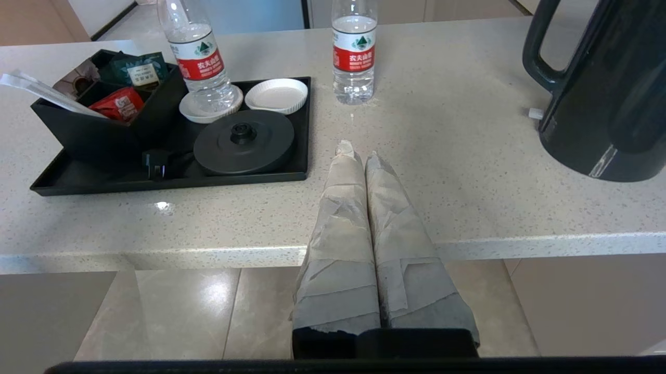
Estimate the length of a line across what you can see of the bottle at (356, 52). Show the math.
Physical span ≈ 5.8 cm
Edges: (333, 52), (374, 52)
Span in the image = 374 - 333 = 41 px
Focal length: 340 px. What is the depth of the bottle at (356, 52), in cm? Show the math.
Distance from the camera = focal length · physical span / span in the image = 340 · 5.8 / 41 = 48.1 cm
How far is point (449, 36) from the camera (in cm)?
64.0
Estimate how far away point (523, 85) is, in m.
0.507
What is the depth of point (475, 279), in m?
1.168
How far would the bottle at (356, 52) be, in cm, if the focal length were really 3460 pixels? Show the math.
Distance from the camera = focal length · physical span / span in the image = 3460 · 5.8 / 41 = 489.5 cm
